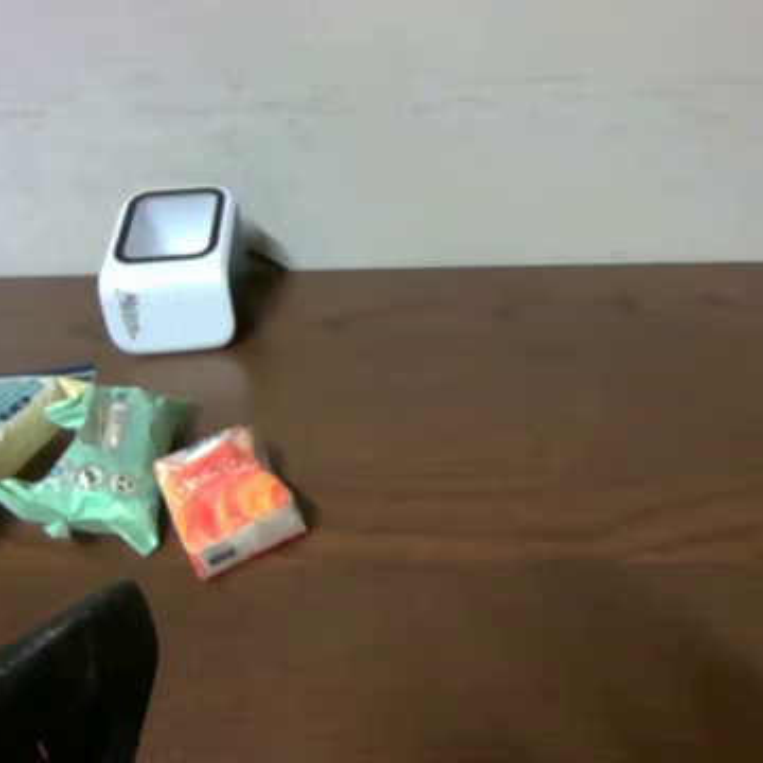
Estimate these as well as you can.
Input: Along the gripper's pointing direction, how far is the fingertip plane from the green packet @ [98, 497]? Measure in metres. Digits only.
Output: 0.199
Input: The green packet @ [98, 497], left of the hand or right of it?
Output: left
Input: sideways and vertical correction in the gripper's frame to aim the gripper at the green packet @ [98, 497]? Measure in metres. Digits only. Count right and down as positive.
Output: [-0.185, 0.115]
